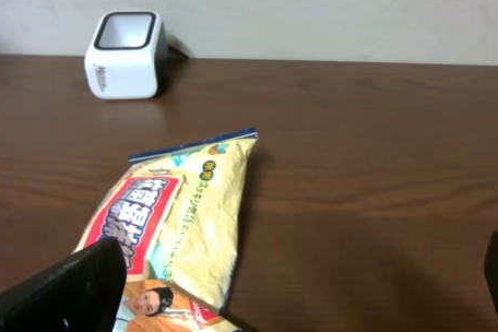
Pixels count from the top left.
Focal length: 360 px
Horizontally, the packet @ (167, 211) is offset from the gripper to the left.
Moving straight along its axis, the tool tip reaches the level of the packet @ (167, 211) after 13.1 centimeters.
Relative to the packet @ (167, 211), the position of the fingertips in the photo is lower.
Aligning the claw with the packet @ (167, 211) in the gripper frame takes 9.3 centimeters left and 7.6 centimeters down.
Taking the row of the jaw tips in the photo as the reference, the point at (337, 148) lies above it.
